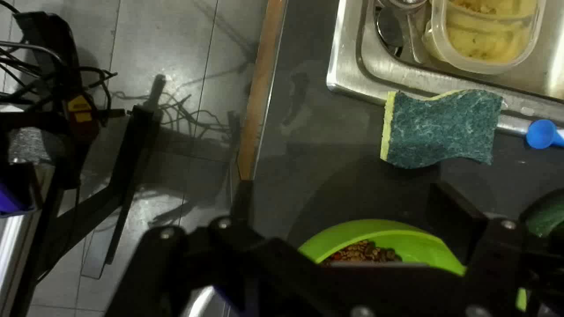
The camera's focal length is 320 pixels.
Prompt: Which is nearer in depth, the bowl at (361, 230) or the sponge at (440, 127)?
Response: The bowl

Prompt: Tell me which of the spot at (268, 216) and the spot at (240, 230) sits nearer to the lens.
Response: The spot at (240, 230)

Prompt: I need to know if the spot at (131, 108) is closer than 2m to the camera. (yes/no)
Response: Yes

